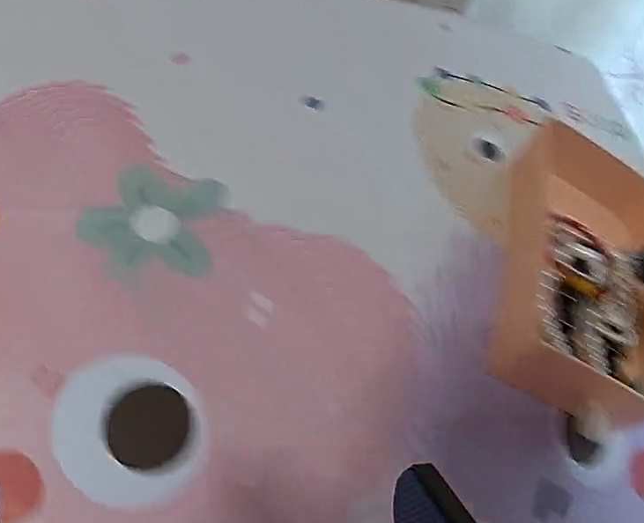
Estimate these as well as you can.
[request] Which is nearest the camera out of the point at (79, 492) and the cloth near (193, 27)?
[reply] The point at (79, 492) is in front.
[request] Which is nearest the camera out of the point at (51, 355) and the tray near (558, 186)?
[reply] The point at (51, 355) is in front.
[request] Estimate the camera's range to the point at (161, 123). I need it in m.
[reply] I'd estimate 0.302 m.
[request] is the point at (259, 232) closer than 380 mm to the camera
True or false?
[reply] True.
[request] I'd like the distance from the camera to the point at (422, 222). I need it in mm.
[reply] About 320 mm.
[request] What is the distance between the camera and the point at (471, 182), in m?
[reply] Around 0.349 m.
